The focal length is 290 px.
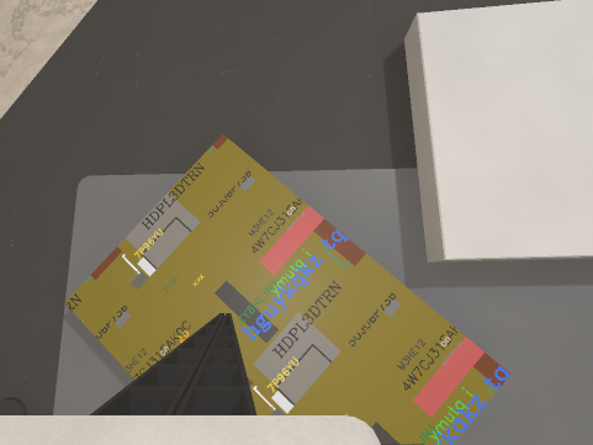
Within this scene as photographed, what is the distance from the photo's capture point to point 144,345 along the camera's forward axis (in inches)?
7.05

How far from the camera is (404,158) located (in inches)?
9.09

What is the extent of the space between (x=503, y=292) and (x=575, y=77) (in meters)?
0.149

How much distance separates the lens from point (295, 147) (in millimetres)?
230

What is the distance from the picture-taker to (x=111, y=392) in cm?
18.6

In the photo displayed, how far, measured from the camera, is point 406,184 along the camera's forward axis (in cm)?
22.5

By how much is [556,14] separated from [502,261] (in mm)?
173

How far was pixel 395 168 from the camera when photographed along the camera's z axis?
22.9cm

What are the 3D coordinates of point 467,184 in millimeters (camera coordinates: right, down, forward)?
(107, -23, 201)

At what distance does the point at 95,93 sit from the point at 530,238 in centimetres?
33.9

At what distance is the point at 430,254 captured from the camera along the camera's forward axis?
0.683 ft

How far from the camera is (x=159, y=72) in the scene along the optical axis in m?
0.240

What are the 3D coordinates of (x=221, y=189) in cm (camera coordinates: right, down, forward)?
(-5.6, -2.3, 20.4)

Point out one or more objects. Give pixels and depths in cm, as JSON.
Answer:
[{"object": "box", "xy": [538, 128], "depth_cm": 21.0}, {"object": "book", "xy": [285, 308], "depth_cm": 18.8}]
